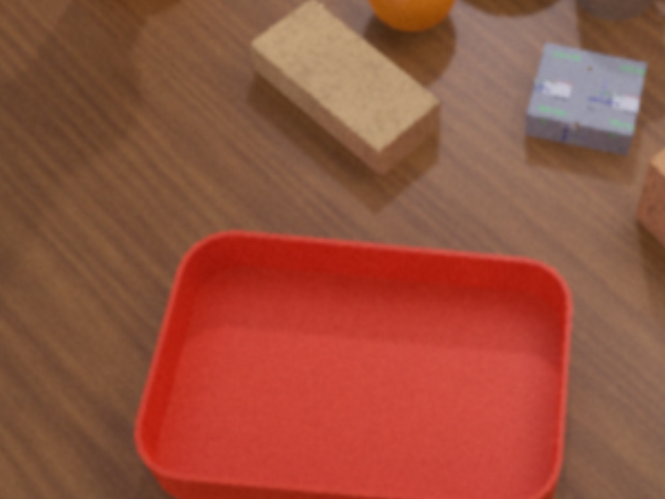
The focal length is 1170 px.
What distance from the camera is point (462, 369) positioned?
777 millimetres

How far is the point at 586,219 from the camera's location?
825 mm

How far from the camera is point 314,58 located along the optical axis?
873mm

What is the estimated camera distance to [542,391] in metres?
0.76

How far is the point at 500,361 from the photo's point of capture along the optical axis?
0.78m

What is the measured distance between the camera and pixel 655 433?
2.444 ft
